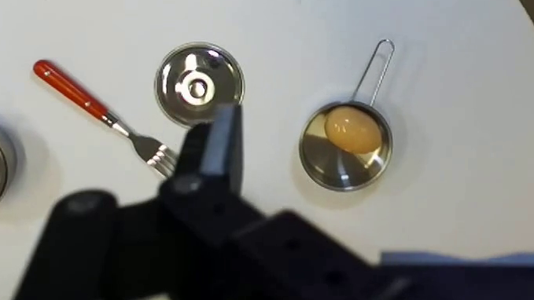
Input: If a card slides sideways across the lens and the brown egg at (349, 125) is still visible after the steel lid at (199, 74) is hidden, which side did the card come from, left or right?
Output: left
Input: Suppose a light puff of air blows the brown egg at (349, 125) slightly toward the camera's left. Do the brown egg at (349, 125) and the steel lid end up closer together or further apart?
Output: closer together
